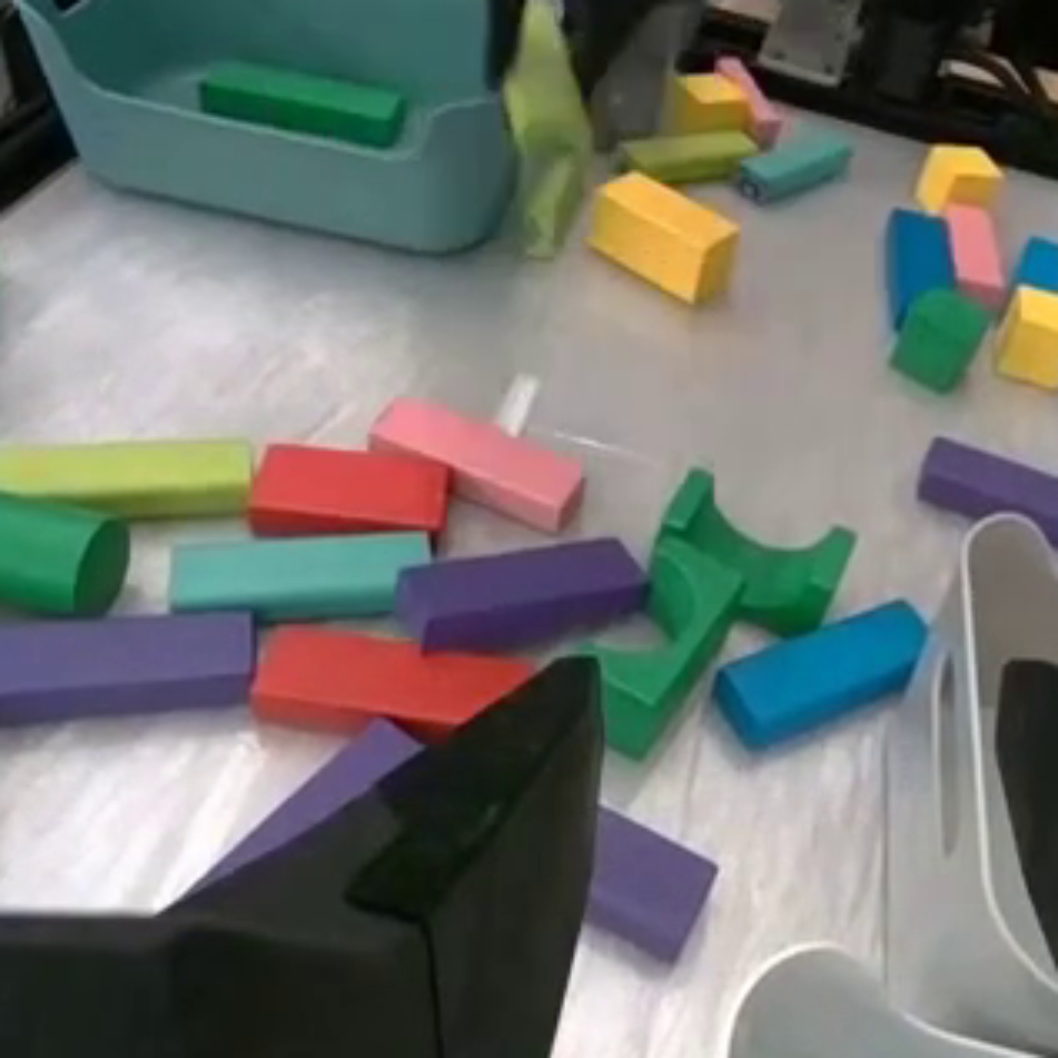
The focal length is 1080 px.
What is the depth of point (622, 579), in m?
0.34
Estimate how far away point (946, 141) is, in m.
0.65
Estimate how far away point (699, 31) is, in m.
0.68
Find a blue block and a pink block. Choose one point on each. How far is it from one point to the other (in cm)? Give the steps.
Blue block: at (836, 669), depth ~ 33.9 cm
Pink block: at (515, 478), depth ~ 36.9 cm
Gap across the image ~ 12.1 cm
Depth gap = 36.9 - 33.9 = 3.0 cm
Straight-line distance = sqrt(gap across the image**2 + depth gap**2) = sqrt(12.1**2 + 3.0**2) = 12.5 cm
